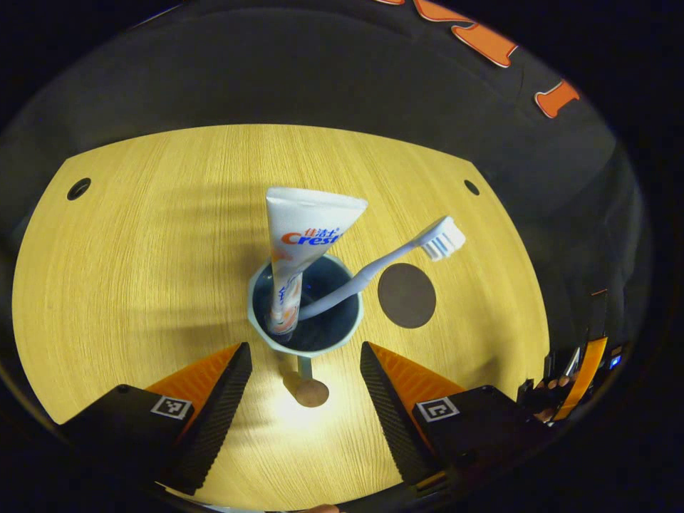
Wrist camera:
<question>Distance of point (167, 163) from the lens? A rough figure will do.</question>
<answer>269 mm</answer>
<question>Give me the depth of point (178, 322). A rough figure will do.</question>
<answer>193 mm</answer>
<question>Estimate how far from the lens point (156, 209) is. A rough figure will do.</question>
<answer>235 mm</answer>
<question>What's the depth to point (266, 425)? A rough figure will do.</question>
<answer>176 mm</answer>
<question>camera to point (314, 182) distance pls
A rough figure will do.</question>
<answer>342 mm</answer>
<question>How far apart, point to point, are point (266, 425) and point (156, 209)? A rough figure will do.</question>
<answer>352 mm</answer>
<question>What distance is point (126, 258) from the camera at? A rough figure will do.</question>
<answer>195 mm</answer>
